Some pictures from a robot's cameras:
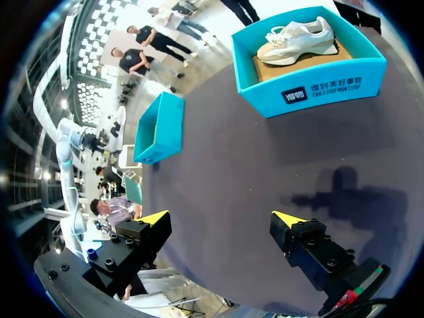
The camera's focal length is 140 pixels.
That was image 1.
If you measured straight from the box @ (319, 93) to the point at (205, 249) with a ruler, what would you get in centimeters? 60.7 cm.
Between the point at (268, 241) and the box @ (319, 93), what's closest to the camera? The box @ (319, 93).
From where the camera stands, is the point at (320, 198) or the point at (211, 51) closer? The point at (320, 198).
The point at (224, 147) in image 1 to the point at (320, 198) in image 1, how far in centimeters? 32.7 cm.
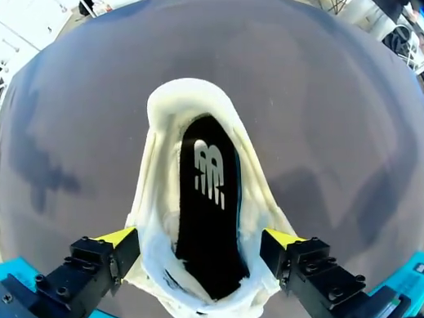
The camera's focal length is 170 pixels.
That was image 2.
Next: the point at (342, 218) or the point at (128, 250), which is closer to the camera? The point at (128, 250).
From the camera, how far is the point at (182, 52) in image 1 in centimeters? 274.6 cm.
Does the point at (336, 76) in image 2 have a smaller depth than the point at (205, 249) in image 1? Yes.
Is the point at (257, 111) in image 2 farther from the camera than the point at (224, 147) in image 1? No.
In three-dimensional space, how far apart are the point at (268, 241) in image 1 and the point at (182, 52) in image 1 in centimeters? 414.4 cm.
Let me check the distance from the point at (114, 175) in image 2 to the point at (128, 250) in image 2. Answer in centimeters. 14.3 cm.
